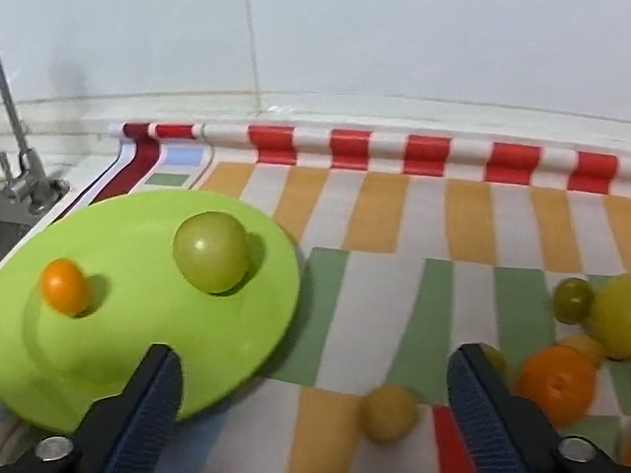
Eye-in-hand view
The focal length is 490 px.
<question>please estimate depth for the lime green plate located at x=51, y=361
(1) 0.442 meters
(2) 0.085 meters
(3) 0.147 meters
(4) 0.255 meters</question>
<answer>(4)</answer>
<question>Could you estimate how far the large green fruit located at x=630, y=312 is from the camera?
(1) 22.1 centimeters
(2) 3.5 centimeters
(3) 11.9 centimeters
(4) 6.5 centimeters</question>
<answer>(1)</answer>
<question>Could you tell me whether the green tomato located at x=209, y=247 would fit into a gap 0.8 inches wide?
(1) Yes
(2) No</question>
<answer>(2)</answer>
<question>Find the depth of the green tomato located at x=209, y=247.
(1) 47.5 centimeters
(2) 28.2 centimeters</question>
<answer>(2)</answer>
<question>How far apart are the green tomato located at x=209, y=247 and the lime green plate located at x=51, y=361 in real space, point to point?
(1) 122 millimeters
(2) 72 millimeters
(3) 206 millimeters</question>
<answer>(1)</answer>
